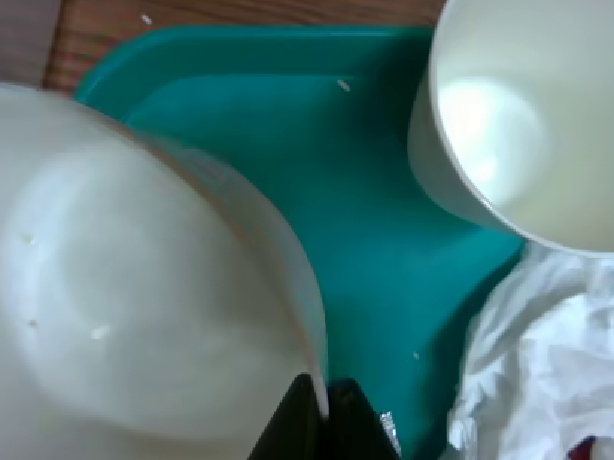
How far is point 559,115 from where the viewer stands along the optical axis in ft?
0.563

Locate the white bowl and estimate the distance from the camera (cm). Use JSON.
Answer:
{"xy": [73, 301], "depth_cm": 12.3}

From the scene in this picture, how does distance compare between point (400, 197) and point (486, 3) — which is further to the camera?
point (400, 197)

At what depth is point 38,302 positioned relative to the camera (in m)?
0.121

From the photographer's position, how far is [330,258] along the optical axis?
0.188 metres

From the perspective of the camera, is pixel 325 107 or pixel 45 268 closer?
pixel 45 268

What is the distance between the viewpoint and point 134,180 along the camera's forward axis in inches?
4.66

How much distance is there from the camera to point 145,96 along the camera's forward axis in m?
0.188

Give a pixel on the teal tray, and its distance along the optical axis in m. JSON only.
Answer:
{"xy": [370, 241], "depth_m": 0.188}

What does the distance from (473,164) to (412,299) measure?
57mm

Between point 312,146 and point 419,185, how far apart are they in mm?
44

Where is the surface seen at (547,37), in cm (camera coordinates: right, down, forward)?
(7.6, -6.1, 14.8)

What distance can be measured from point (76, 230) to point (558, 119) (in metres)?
0.163

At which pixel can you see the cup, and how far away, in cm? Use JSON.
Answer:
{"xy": [593, 94], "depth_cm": 15.2}

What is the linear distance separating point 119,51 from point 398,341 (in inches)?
5.86

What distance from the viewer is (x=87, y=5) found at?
0.193 meters

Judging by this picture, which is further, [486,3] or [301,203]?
[301,203]

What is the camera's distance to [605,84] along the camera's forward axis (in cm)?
14.6

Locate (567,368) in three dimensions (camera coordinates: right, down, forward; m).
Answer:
(0.085, 0.045, 0.154)

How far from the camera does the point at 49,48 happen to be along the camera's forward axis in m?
0.194
